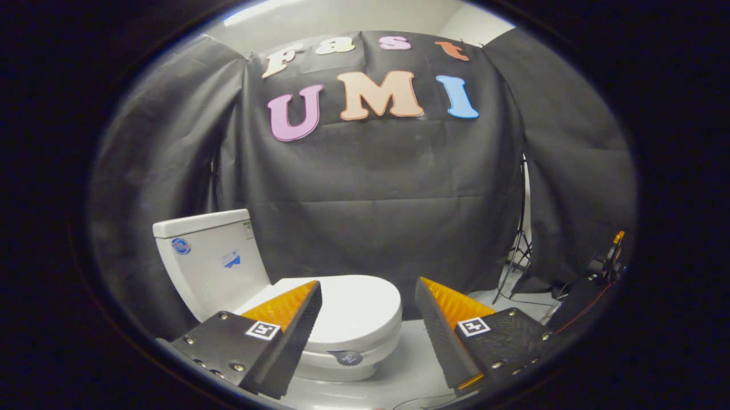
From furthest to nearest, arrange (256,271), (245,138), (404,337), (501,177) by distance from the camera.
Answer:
(245,138) > (501,177) > (404,337) > (256,271)

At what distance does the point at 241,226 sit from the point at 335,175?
43.9 cm

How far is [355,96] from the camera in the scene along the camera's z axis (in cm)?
68.0

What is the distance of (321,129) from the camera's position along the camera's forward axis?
2.421 feet

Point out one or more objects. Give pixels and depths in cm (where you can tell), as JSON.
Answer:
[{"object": "small dark round sticker", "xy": [346, 357]}, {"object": "thin tripod stand", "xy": [522, 205], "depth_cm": 74.2}, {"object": "boxy tank", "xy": [211, 267]}, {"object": "pale floor", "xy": [410, 364]}, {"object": "white toilet", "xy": [350, 307]}]

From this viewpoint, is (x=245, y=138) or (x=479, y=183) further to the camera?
(x=245, y=138)

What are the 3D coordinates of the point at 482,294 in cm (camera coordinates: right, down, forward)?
(60.9, 51.3, 78.7)

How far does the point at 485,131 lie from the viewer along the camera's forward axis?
66.3cm

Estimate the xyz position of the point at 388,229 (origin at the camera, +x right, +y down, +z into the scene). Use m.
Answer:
(0.073, 0.080, 0.741)

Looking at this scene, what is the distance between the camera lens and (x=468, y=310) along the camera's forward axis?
8.5cm

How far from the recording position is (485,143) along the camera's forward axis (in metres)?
0.668

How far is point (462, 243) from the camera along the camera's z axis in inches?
28.28

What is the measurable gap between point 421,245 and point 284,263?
0.655 meters

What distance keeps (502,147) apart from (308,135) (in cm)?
90.1

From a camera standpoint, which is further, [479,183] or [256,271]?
[479,183]

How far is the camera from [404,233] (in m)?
0.734

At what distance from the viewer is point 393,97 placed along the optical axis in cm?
67.3

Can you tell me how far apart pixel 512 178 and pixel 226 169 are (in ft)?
4.601
